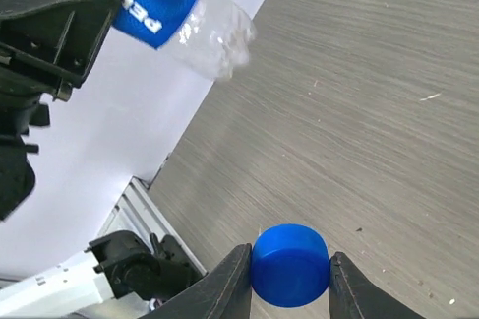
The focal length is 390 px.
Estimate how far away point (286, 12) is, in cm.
66.9
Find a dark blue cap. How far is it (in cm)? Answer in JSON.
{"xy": [290, 270], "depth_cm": 13.2}
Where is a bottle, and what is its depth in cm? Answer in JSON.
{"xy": [179, 14], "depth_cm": 28.4}
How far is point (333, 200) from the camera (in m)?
0.500
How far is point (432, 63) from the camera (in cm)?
47.2
